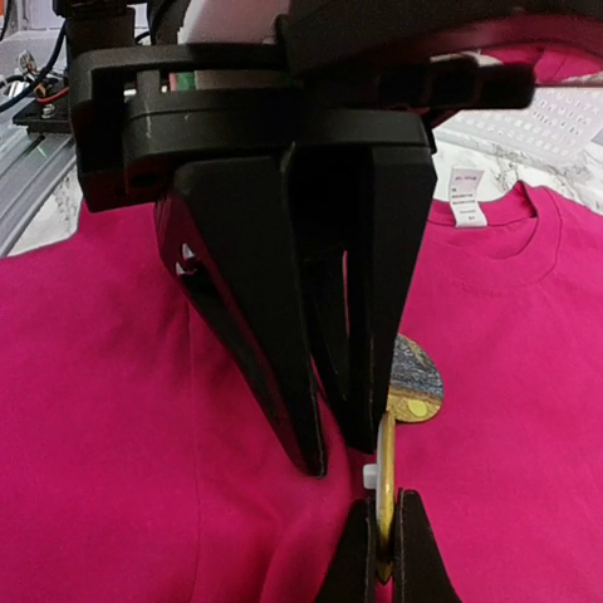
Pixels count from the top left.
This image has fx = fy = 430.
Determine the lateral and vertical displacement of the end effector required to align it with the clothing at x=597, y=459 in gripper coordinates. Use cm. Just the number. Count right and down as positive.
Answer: 10.1, 4.9
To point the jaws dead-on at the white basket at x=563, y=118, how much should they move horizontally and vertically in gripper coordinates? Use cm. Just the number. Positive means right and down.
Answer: 17.7, -8.5
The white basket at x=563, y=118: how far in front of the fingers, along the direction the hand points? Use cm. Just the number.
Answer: 31.5
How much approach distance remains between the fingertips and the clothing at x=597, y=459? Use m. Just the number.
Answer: 0.055
